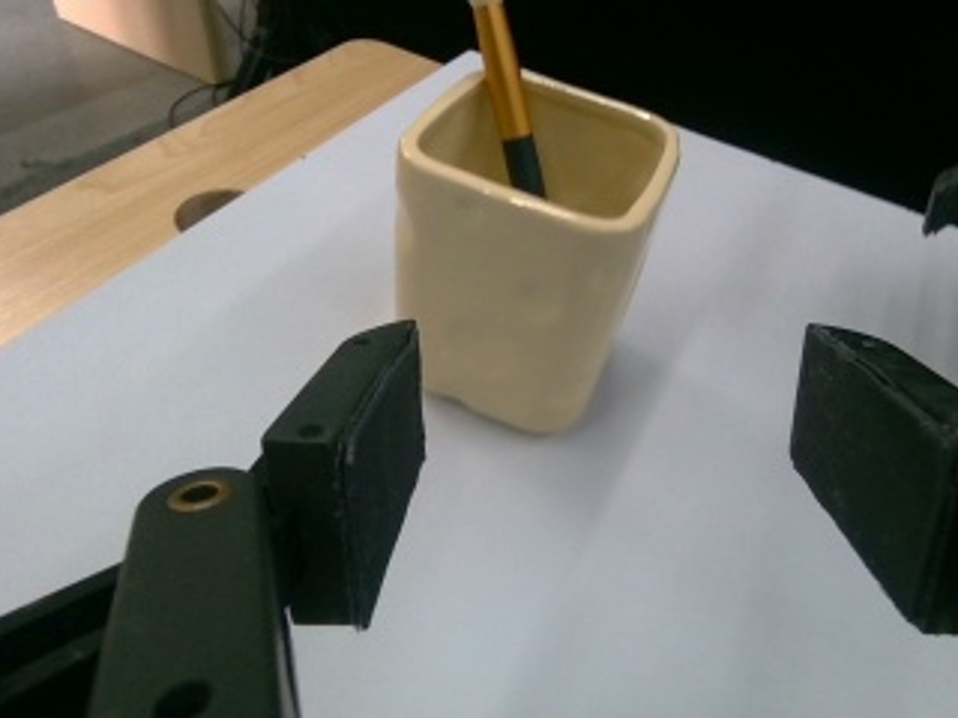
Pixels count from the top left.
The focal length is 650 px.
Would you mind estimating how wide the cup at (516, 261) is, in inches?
3.2 inches
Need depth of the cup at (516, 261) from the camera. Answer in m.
0.205 meters
